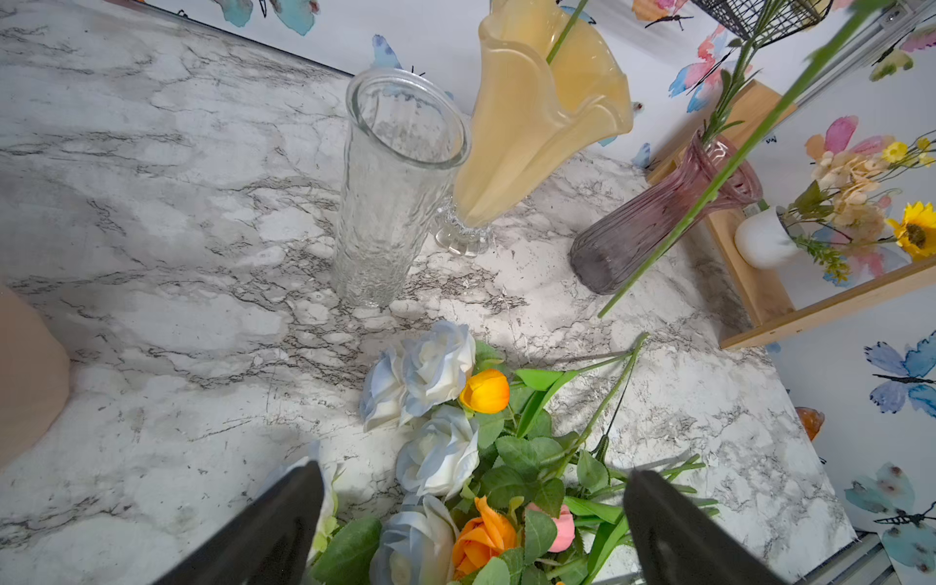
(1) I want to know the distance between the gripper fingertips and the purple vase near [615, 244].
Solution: 39.2 centimeters
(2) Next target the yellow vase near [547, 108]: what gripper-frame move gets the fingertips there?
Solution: 5.2 centimeters to the right, then 9.5 centimeters up, then 19.6 centimeters forward
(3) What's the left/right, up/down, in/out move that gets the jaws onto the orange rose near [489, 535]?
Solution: 1.1 centimeters to the right, then 13.9 centimeters down, then 6.4 centimeters forward
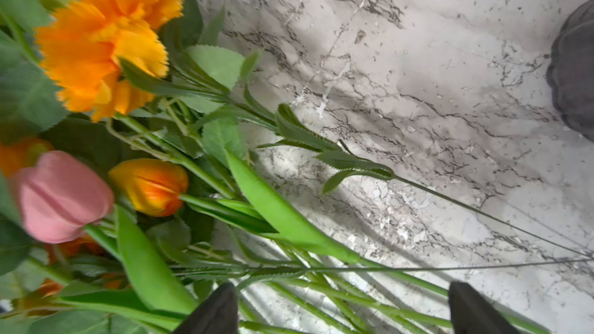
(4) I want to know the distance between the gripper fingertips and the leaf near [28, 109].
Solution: 18.9 centimeters
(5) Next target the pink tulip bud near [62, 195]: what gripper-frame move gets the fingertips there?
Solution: 13.5 centimeters to the left, then 1.2 centimeters up, then 4.2 centimeters forward
